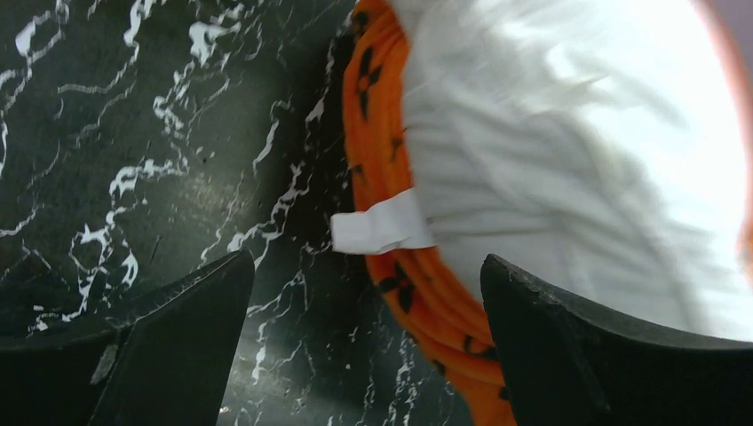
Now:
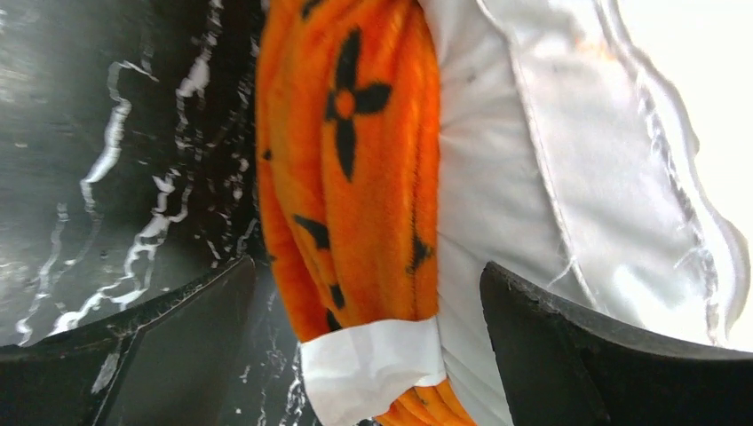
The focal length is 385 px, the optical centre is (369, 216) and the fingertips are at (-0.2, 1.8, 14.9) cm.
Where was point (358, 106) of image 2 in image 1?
[369, 83]
